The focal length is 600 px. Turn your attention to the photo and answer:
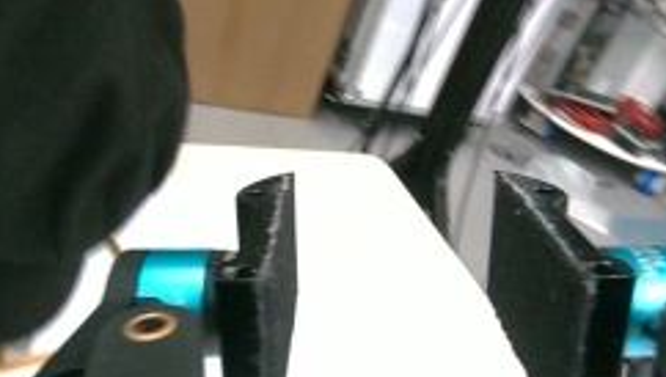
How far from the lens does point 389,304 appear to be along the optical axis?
0.500 meters

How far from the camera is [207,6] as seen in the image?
1834 millimetres

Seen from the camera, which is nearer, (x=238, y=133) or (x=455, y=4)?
(x=455, y=4)

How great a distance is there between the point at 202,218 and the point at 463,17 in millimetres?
1012

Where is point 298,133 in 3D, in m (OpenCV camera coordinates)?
(-0.117, -0.187, 2.048)

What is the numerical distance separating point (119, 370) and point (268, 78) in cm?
201.1

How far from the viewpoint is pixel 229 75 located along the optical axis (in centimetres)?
198.4

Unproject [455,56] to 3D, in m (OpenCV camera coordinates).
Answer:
(0.284, -0.306, 1.391)

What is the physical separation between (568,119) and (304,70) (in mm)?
1317

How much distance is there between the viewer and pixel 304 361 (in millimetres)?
423

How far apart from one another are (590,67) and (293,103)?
1631 millimetres

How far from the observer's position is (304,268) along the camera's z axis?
0.505m

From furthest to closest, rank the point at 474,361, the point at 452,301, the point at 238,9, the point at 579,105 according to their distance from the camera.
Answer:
the point at 579,105 > the point at 238,9 > the point at 452,301 > the point at 474,361

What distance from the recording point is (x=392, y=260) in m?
0.552

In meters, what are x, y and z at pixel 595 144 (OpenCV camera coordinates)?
(1.141, -0.191, 2.594)

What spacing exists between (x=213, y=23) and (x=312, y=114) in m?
0.511

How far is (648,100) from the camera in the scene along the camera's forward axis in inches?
111.10

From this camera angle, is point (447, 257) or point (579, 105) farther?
point (579, 105)

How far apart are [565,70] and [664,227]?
929 mm

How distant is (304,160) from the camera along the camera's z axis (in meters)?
0.651

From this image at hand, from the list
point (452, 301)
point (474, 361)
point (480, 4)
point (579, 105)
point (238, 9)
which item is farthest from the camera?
point (579, 105)

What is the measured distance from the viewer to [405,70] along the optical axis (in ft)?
4.161

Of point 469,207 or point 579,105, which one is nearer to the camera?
point 469,207
